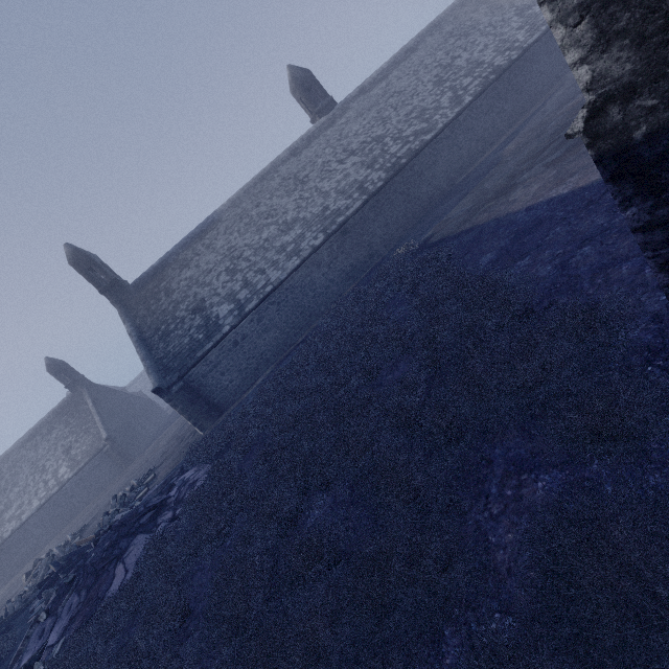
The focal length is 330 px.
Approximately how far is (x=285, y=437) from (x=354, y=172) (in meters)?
17.2

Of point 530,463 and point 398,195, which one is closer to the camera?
point 530,463

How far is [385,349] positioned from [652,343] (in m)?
4.73

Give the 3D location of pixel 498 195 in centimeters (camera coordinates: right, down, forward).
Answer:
(560, -474, 1145)

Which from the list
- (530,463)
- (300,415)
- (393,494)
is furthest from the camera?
(300,415)

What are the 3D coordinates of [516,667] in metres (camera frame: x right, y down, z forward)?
(1.12, 2.05, 2.06)

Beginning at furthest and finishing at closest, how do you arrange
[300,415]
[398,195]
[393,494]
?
[398,195] > [300,415] > [393,494]

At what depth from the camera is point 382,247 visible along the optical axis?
749 inches

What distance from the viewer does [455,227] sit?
1235 cm

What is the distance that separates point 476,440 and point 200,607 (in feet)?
17.7

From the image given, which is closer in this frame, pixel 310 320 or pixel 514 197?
pixel 514 197

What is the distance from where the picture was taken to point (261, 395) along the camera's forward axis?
11.9 m

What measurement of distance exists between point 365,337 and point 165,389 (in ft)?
40.0

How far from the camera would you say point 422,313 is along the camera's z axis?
742 cm

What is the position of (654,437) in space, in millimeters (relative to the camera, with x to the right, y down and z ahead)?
(2505, 805, 2615)

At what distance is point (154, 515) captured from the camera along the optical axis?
1069 cm

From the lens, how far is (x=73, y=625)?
28.1 feet

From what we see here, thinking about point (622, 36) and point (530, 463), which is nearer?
point (622, 36)

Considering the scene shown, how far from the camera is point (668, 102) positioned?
8.14 feet

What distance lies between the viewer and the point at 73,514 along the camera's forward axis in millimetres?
30281

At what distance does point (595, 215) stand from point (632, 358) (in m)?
3.88

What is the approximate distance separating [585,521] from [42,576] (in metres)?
25.4

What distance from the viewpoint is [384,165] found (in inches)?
760
